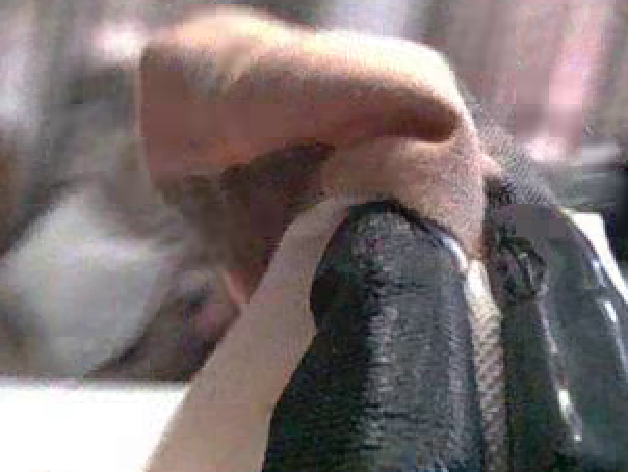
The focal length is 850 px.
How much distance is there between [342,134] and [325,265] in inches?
0.71

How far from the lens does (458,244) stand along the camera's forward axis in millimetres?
81

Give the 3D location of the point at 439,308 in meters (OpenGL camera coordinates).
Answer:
(0.010, -0.006, -0.069)

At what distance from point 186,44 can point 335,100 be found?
3.0cm

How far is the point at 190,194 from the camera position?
0.117 m

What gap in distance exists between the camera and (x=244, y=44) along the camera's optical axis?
10.3 cm

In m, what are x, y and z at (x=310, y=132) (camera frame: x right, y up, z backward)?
(0.000, 0.012, -0.095)

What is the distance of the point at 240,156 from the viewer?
106 mm

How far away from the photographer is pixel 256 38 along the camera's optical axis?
0.103 meters

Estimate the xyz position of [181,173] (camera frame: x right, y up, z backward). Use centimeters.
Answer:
(-1.8, 0.9, -11.6)

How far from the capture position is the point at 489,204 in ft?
0.296

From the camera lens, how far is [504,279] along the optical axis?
7.9 centimetres

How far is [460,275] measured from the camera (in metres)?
0.077

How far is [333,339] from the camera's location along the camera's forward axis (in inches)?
2.61
